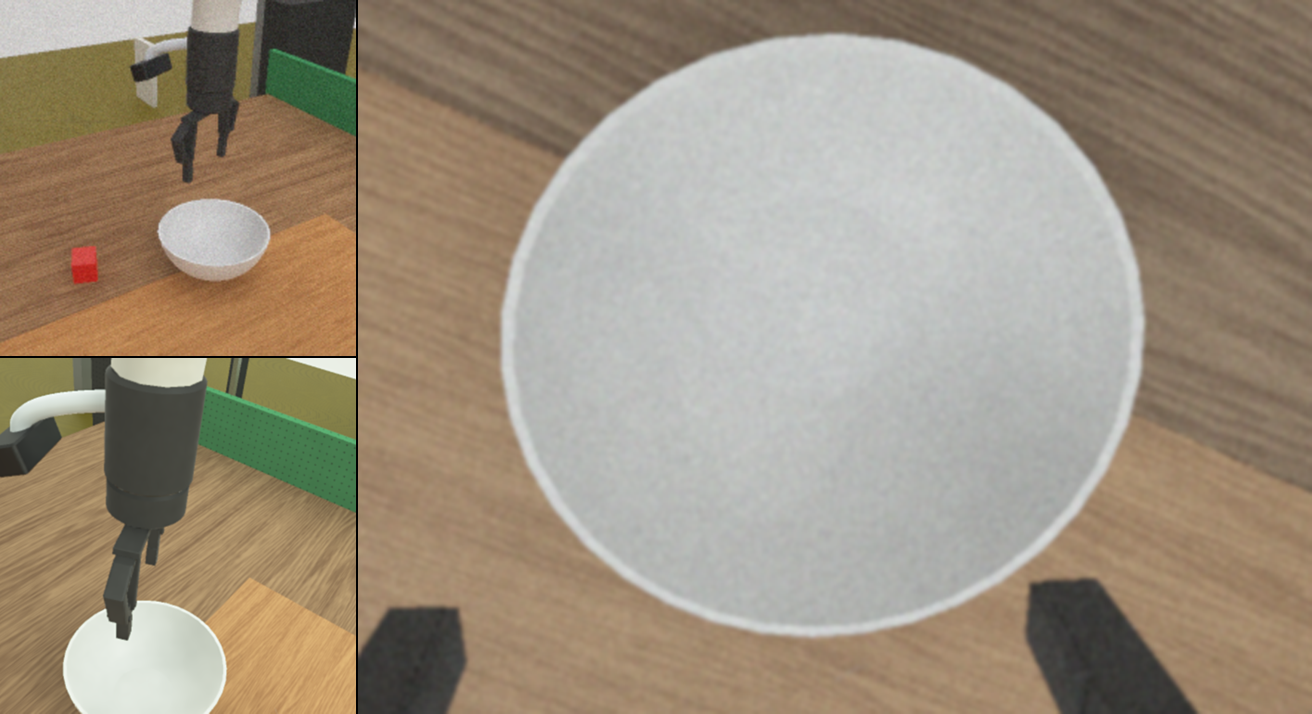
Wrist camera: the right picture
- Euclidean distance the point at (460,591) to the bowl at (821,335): 168 mm
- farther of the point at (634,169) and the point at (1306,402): the point at (1306,402)
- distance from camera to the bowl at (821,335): 310 mm
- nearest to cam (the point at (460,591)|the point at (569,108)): the point at (569,108)
